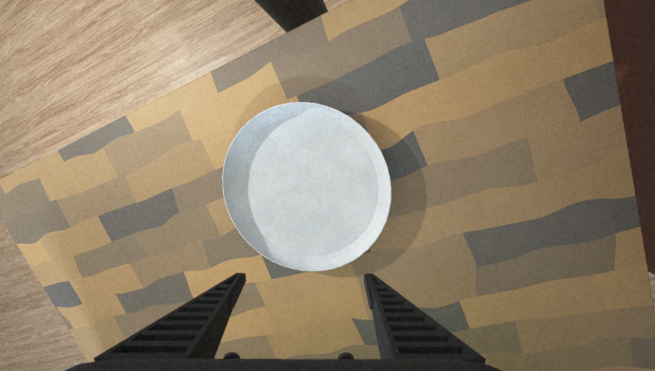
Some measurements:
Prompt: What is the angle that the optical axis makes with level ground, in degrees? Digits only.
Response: 73

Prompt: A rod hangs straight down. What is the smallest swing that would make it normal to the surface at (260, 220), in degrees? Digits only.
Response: 0

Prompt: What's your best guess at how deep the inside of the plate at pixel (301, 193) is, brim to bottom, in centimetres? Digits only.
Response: 1.4

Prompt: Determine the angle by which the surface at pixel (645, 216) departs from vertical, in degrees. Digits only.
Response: 0

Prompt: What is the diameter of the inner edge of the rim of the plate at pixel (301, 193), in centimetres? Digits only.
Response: 20.8

